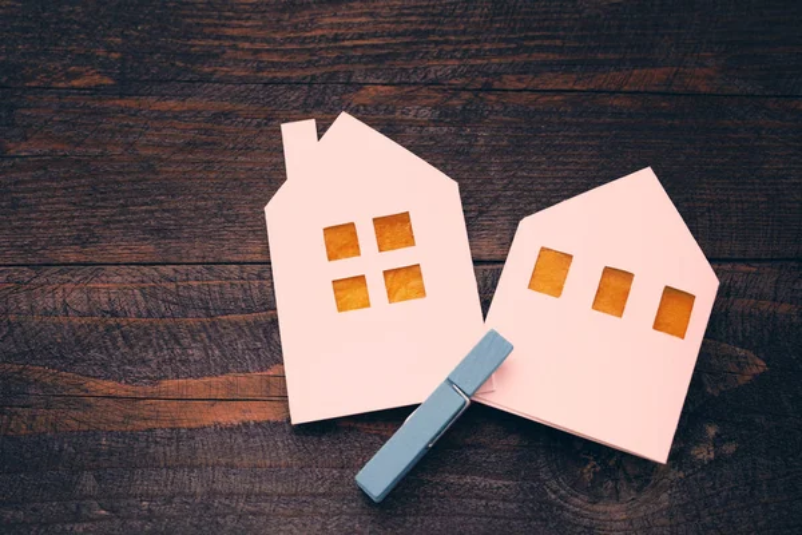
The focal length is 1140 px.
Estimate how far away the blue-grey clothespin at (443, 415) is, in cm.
38.2
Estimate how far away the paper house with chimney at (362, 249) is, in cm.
39.6
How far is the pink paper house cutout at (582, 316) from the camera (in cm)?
39.3
